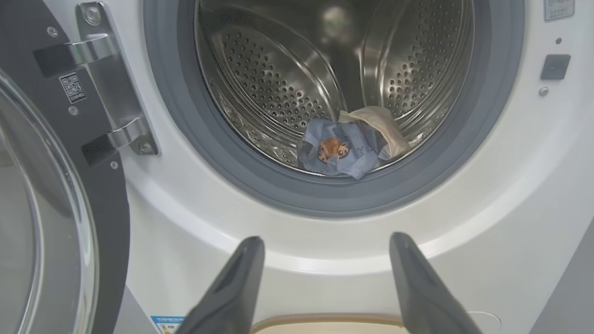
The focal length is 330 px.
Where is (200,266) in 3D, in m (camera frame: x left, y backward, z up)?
(0.119, -0.417, -0.125)

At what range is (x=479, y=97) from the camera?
296 millimetres

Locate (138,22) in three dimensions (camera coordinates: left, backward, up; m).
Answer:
(0.133, -0.295, 0.122)

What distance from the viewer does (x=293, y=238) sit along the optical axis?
0.406 metres

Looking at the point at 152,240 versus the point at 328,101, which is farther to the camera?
the point at 328,101

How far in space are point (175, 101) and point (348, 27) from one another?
0.372 metres

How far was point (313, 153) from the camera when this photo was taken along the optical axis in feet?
1.460

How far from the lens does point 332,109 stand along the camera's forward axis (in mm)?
668

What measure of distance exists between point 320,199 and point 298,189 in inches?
1.19

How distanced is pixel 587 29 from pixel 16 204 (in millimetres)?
469

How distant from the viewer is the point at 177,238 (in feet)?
1.299

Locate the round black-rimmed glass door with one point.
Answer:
[12, 219]

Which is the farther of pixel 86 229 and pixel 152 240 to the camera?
pixel 152 240

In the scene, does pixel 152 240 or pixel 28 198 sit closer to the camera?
pixel 28 198

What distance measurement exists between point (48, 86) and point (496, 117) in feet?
1.242

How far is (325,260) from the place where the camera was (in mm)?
413

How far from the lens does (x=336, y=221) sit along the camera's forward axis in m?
0.389

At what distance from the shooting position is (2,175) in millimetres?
239
